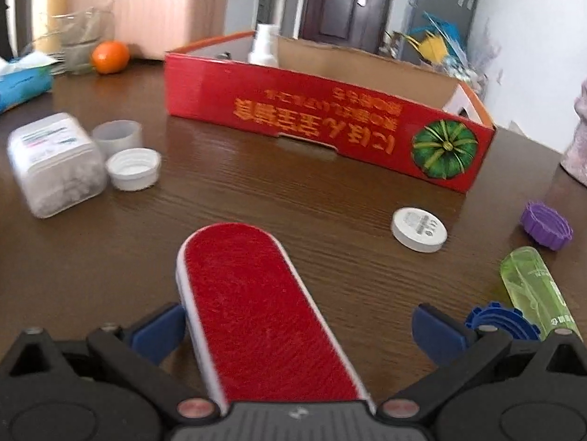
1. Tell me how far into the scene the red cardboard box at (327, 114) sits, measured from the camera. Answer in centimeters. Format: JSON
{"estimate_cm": 29.8}
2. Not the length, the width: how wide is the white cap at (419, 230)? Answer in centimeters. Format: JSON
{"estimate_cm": 4.1}
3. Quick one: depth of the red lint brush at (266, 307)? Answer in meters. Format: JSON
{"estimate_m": 0.125}
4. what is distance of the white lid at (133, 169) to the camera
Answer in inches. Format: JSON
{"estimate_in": 9.0}
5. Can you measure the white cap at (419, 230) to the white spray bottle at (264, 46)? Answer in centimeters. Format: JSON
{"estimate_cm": 27.1}
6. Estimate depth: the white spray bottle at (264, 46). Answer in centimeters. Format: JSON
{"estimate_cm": 36.0}
